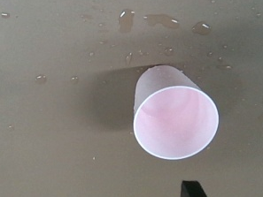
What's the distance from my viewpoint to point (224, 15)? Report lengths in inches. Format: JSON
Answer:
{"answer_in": 14}
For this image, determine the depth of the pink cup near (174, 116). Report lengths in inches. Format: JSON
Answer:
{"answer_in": 15}
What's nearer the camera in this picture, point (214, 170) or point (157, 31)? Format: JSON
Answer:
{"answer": "point (157, 31)"}
